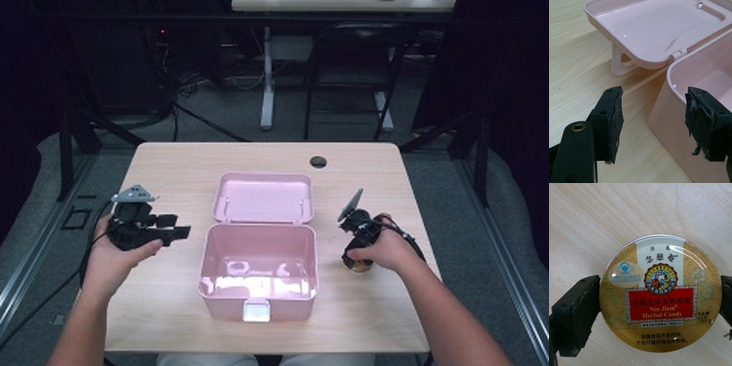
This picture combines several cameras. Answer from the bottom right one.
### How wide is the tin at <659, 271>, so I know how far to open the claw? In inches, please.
2

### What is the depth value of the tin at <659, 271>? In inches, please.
3

